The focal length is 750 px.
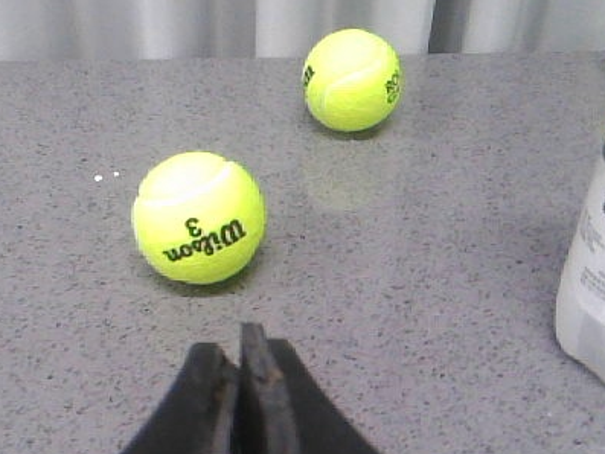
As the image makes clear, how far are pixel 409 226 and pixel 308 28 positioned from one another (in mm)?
241

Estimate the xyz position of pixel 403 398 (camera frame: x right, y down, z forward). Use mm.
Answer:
(44, 75, 337)

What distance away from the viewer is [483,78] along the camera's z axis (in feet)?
1.98

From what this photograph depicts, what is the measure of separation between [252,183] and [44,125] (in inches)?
8.48

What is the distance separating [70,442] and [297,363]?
0.760 ft

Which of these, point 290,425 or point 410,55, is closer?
point 290,425

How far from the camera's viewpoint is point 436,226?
0.44 metres

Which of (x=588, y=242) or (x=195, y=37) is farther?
(x=195, y=37)

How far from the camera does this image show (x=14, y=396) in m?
0.32

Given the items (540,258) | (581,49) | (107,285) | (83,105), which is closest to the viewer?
(107,285)

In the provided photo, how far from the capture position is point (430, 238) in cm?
43.2

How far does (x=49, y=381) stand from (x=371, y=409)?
0.469 ft

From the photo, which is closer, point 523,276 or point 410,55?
point 523,276

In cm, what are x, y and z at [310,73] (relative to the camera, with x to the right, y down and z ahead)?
(0.5, -10.1, 49.7)

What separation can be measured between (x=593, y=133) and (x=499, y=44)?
0.450 feet

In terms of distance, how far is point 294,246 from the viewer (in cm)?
42.0

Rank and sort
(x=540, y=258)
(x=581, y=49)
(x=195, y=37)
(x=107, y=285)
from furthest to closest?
1. (x=581, y=49)
2. (x=195, y=37)
3. (x=540, y=258)
4. (x=107, y=285)

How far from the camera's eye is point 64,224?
42.4 cm

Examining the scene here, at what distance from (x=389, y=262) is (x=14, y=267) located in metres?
0.20

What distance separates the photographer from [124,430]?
311mm

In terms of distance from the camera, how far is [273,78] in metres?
0.59

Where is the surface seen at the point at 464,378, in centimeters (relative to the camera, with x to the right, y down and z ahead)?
(7.2, 6.8, 34.8)

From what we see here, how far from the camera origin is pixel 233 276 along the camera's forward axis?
15.57 inches
